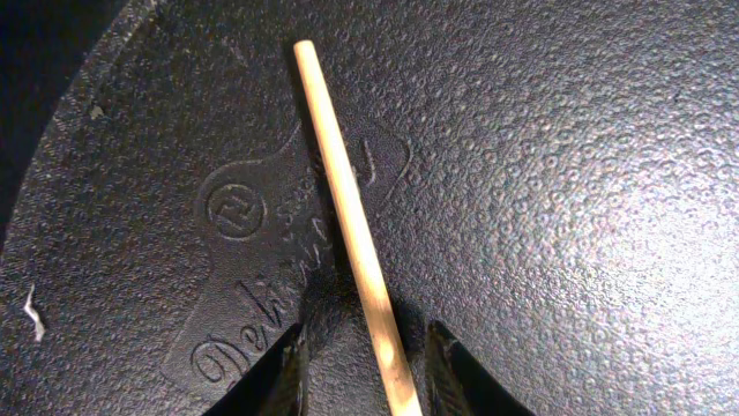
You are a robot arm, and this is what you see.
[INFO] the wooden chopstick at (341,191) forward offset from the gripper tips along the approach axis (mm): 11
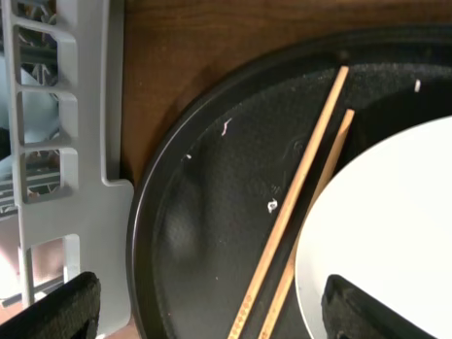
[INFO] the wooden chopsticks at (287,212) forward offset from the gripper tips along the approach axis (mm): 112
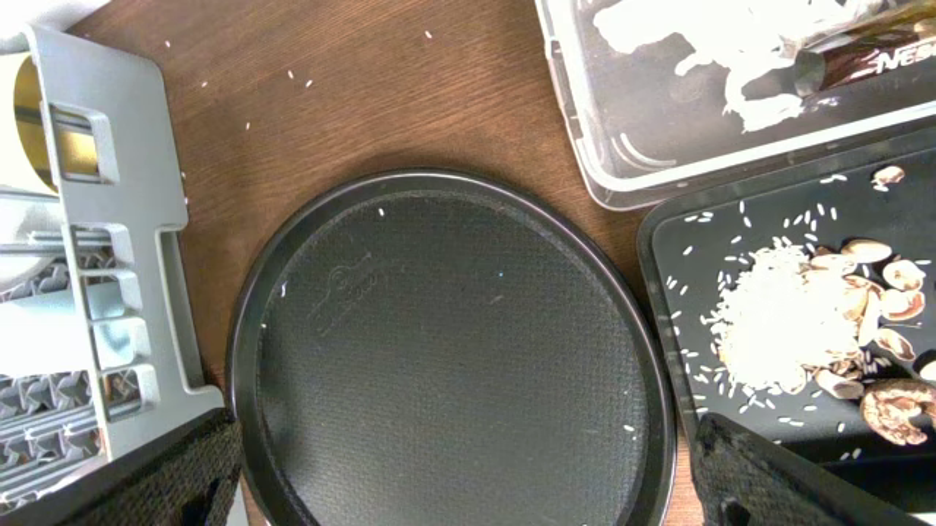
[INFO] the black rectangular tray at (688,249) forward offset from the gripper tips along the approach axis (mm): 208
